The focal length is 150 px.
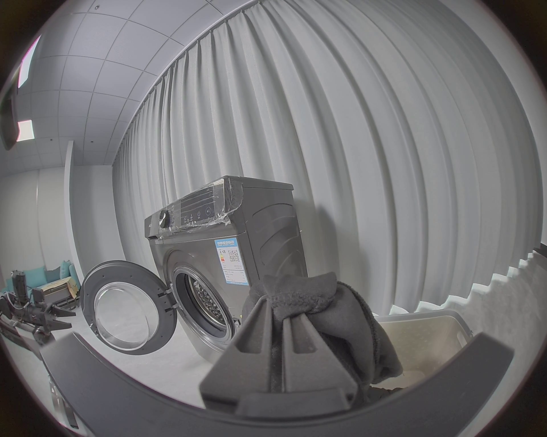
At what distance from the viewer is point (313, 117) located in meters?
0.66

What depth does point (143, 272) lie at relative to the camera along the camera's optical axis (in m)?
0.46

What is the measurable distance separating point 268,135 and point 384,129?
2.039 ft

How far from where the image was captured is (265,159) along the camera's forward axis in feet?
2.79

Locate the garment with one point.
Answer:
(347, 325)

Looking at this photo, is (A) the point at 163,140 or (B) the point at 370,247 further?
(A) the point at 163,140

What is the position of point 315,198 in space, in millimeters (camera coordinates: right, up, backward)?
(223, 107, -775)

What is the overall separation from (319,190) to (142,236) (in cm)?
249.1

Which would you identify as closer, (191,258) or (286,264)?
(191,258)

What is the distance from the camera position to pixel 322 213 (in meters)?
0.76

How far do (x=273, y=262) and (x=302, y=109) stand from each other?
79.6 centimetres

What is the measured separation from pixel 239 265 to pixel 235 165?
0.81 m

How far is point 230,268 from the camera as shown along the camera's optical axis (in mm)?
317

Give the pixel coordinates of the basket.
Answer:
(427, 341)

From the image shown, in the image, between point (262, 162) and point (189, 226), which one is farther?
point (262, 162)

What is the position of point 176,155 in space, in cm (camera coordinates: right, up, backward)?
(-88.1, 56.8, -113.0)

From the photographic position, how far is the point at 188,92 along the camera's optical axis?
1.03 meters

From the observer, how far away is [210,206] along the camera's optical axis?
30.9 centimetres

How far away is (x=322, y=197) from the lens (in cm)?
74.0
